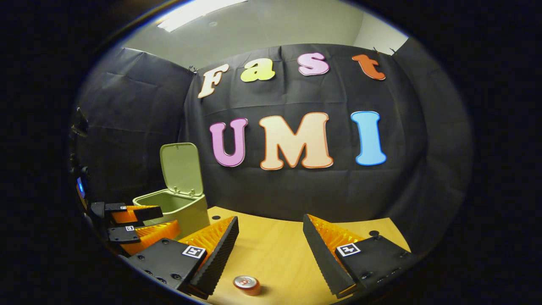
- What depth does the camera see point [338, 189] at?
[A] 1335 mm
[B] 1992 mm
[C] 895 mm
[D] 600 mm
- [D] 600 mm
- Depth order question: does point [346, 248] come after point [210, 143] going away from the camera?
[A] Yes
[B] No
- [B] No
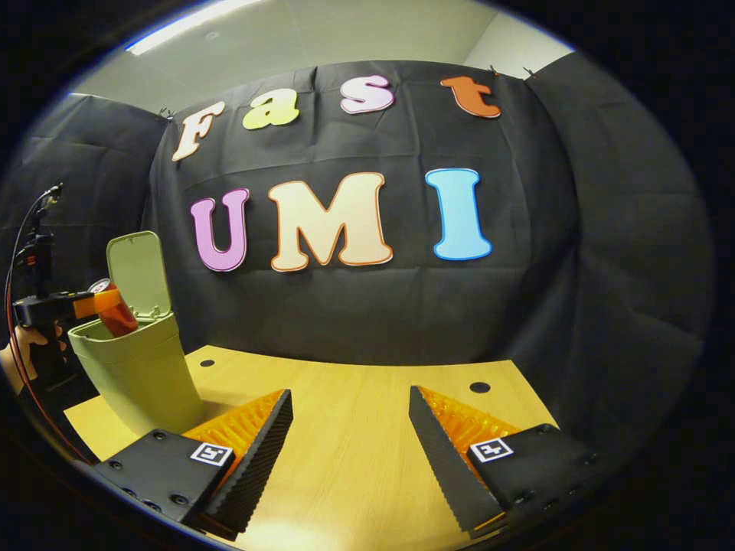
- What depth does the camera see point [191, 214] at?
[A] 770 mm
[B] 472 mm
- [A] 770 mm
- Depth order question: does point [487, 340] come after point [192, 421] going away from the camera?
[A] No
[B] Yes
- [B] Yes
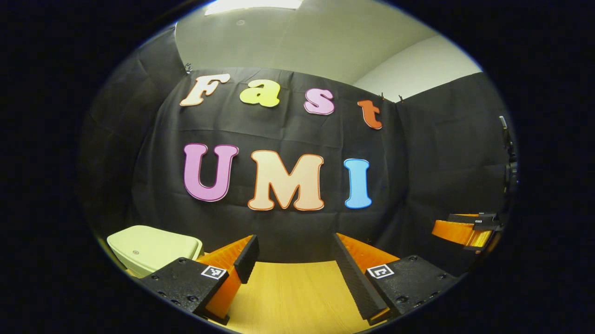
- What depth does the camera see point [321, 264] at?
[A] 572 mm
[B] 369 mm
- [A] 572 mm
